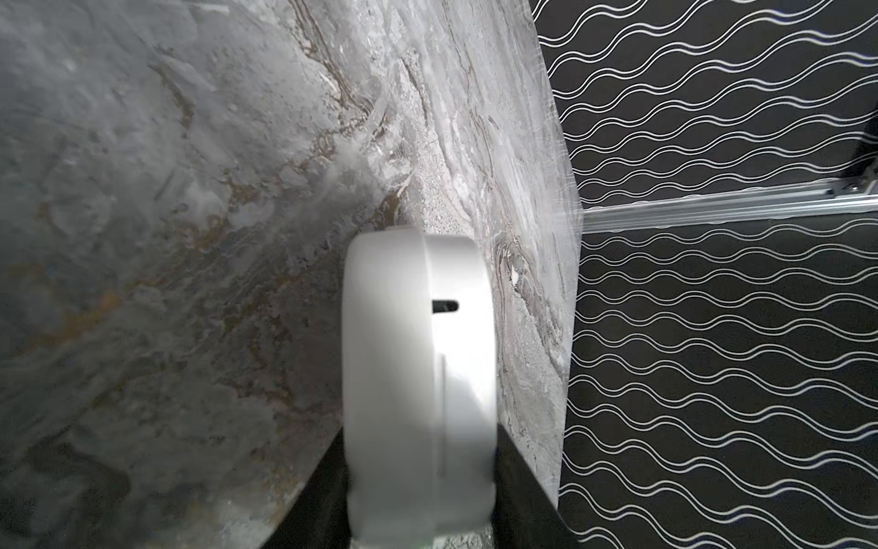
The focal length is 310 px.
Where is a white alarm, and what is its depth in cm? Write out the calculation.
Pixel: (417, 371)
Endpoints: (342, 388), (496, 386)
Apparent span = sqrt((496 - 342)^2 + (388 - 386)^2) = 154 px
Physical span: about 3.8 cm
Distance from the camera = focal length * physical span / apparent span = 310 * 3.8 / 154 = 7.6 cm
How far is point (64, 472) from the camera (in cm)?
7.8
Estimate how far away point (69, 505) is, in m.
0.078
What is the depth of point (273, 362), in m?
0.121
